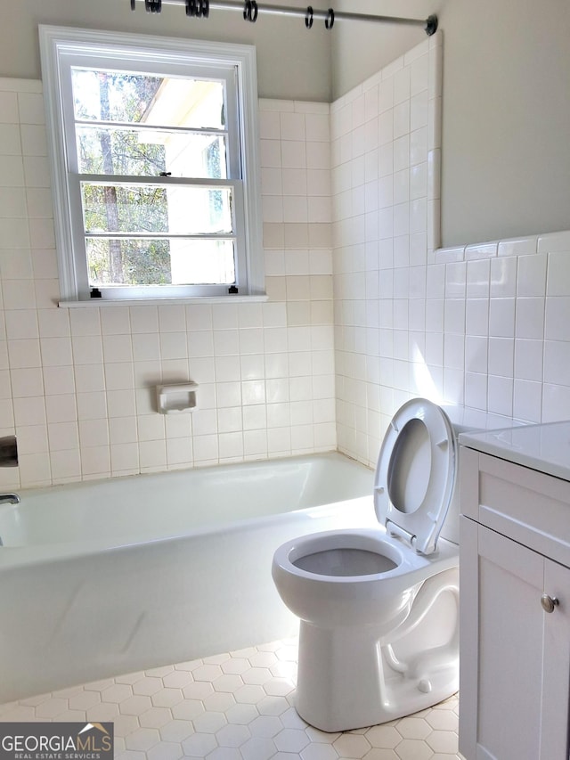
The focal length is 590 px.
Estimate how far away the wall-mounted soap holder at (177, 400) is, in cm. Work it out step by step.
Edge pixels: (156, 398), (197, 398)
Real size ≈ 18.5 cm
Size in pixels = 197 - 156 = 41 px
Distance = focal length · real size / size in pixels = 590 · 18.5 / 41 = 266.2 cm
